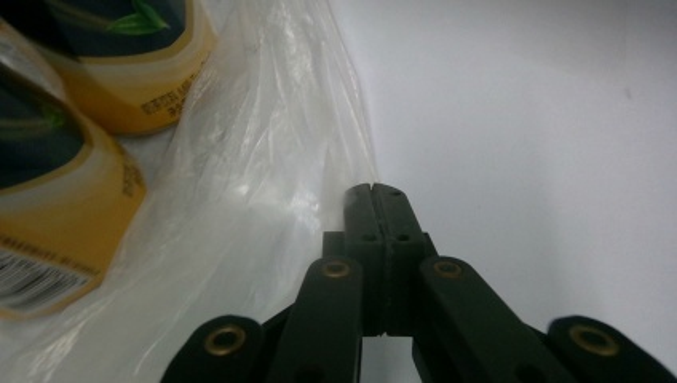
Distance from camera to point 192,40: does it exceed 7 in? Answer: no
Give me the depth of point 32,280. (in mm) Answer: 82 mm
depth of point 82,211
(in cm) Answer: 8.7 cm
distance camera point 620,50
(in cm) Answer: 14.8 cm
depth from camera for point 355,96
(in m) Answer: 0.123 m
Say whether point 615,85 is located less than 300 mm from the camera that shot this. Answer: yes
